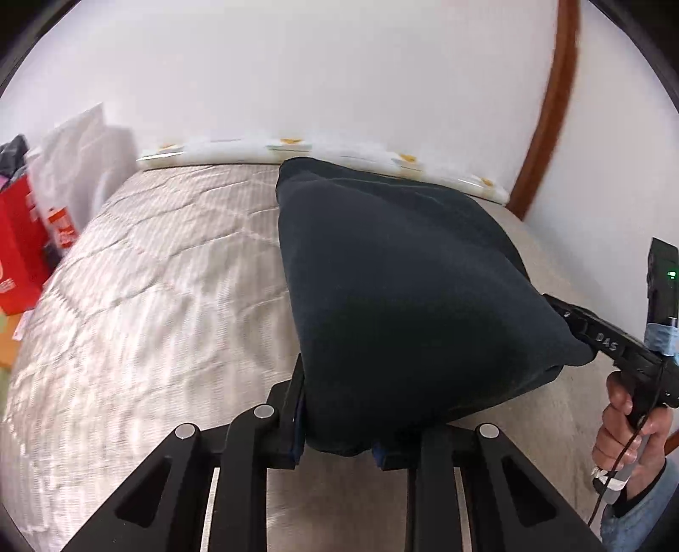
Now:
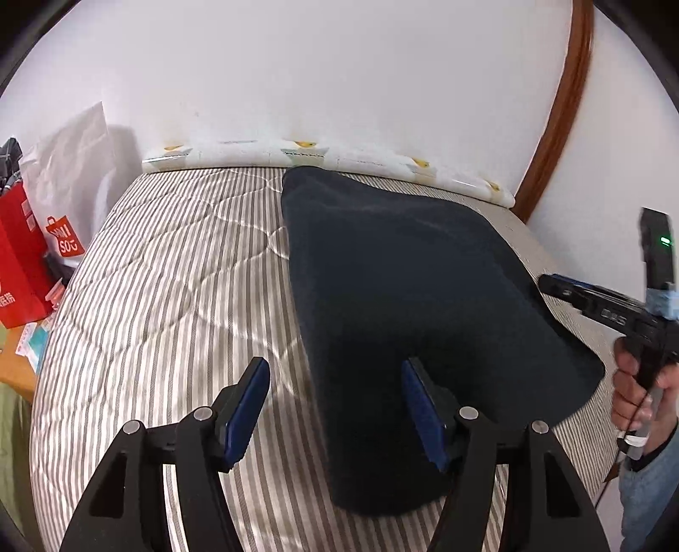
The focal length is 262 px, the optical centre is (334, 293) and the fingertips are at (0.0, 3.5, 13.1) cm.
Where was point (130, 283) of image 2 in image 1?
[115, 258]
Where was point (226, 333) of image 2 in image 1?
[189, 298]
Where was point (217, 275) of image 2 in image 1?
[192, 250]
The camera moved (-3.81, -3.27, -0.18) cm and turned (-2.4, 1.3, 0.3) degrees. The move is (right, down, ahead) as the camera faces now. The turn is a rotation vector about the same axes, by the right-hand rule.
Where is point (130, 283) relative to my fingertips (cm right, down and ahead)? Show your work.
In image 1: (115, 258)
Lens distortion: too large to triangulate
Depth ≈ 19.3 cm
Right of the camera ≈ -19.4 cm
Down from the camera ≈ -1.0 cm
From the fingertips = (right, down, depth) − fingertips = (-19.4, -1.0, 19.3) − (0.0, 3.5, 13.1) = (-19.4, -4.5, 6.2) cm
Between the fingers? no
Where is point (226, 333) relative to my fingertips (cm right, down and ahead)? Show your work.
In image 1: (189, 298)
Lens distortion: too large to triangulate
Depth ≈ 18.5 cm
Right of the camera ≈ -8.2 cm
Down from the camera ≈ 3.0 cm
From the fingertips = (right, down, depth) − fingertips = (-8.2, 3.0, 18.5) − (0.0, 3.5, 13.1) = (-8.2, -0.5, 5.4) cm
Between the fingers? no
